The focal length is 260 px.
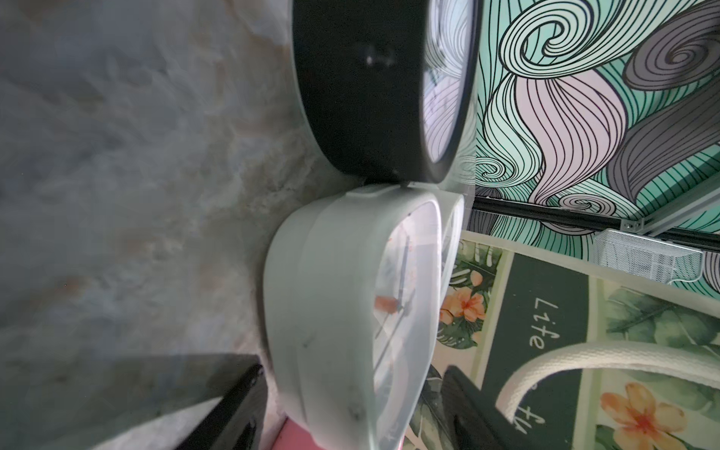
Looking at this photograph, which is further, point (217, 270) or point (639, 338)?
point (639, 338)

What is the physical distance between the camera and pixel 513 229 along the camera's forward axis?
731 mm

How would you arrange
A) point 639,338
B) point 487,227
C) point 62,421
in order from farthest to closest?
point 487,227, point 639,338, point 62,421

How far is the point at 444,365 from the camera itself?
23.9 cm

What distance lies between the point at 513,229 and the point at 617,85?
415 mm

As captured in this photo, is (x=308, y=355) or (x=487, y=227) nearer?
(x=308, y=355)

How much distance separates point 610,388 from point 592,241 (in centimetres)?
62.2

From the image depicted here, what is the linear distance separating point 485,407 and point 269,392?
0.077 m

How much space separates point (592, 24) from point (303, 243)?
44.5 cm

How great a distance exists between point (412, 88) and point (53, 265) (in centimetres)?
8.4

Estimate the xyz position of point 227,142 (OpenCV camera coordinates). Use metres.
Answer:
(-0.036, -0.021, 0.067)

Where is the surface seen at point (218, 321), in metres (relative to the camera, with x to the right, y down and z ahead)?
(-0.042, 0.027, 0.074)

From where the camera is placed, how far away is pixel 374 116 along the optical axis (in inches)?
3.15

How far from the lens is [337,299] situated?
0.070m

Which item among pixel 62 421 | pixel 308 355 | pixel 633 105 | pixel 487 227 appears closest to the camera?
pixel 62 421

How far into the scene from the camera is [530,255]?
0.257 meters

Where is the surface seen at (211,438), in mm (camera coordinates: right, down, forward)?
(-36, 49, 60)

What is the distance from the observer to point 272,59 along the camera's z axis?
7.6 centimetres

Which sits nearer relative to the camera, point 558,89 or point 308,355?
point 308,355

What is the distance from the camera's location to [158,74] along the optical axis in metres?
0.052

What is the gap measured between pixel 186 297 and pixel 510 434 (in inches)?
3.45

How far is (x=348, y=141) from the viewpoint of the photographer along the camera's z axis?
91 mm

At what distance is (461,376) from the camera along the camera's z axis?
0.085m
